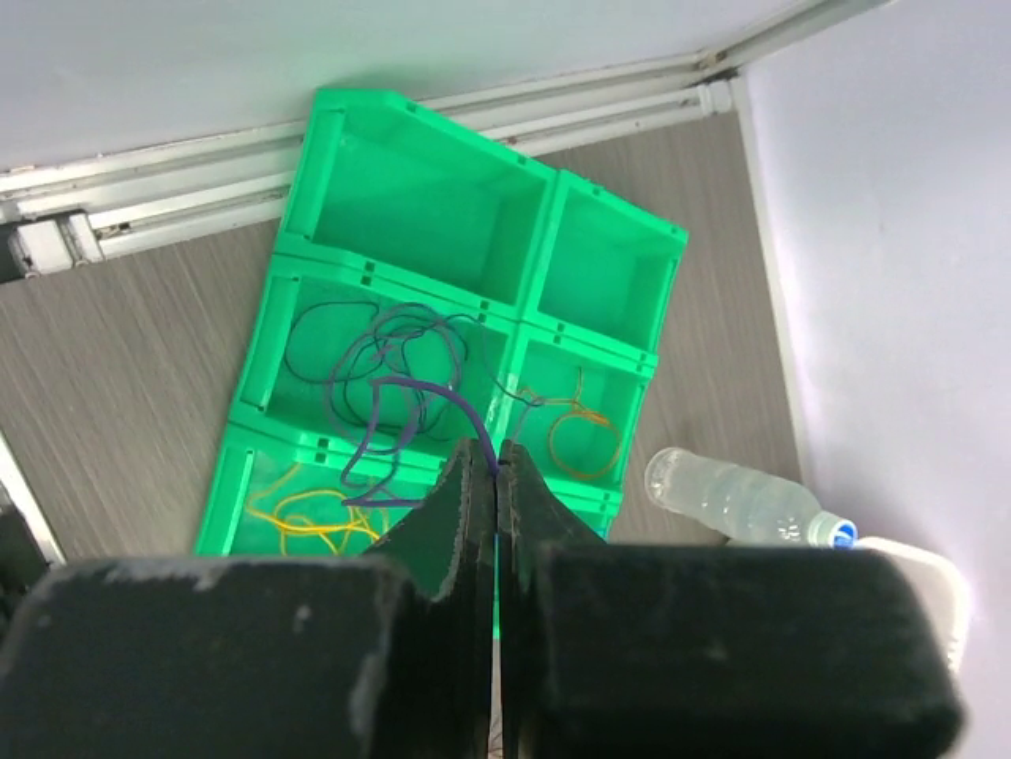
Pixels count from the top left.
* **the green plastic bin at (402, 190) distance to camera:** 0.50 m.
* **length (the green plastic bin at (402, 190)):** 0.18 m.
* **true width of the green plastic bin at (402, 190):** 0.12 m.
